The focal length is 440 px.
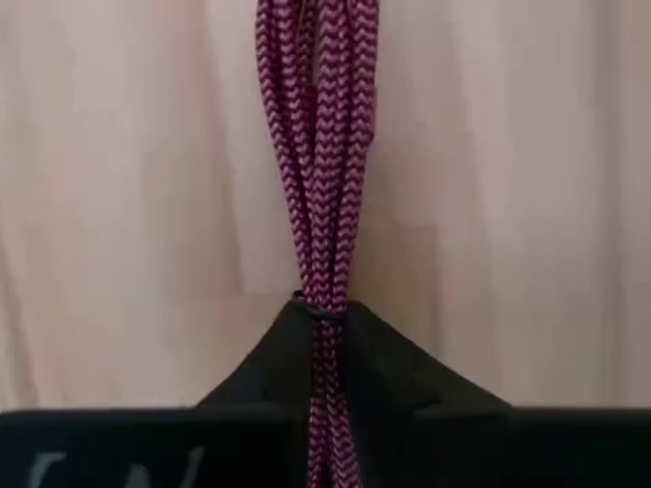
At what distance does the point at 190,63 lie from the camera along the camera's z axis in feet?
0.361

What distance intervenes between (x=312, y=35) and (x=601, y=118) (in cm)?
6.9

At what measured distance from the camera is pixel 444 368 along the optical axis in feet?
0.237

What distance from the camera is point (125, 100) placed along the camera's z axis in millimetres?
112

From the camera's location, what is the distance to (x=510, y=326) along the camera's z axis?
0.110 meters

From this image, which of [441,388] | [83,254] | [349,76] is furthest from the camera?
[83,254]

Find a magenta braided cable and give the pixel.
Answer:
(316, 161)

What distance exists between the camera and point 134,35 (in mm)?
110

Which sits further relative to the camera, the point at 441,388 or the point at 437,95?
the point at 437,95

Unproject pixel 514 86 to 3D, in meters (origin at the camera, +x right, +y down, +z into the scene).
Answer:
(0.044, -0.037, 0.106)

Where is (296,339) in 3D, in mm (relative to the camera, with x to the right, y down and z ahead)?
(-6, 18, 82)

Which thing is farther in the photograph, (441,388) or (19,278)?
(19,278)

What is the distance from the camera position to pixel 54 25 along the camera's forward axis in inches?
4.39

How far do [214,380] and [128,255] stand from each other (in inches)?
1.61

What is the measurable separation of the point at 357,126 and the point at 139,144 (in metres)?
0.058

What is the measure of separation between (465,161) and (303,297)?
50 mm

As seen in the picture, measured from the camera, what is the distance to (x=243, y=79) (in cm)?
10.9

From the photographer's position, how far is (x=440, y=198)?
10.9cm
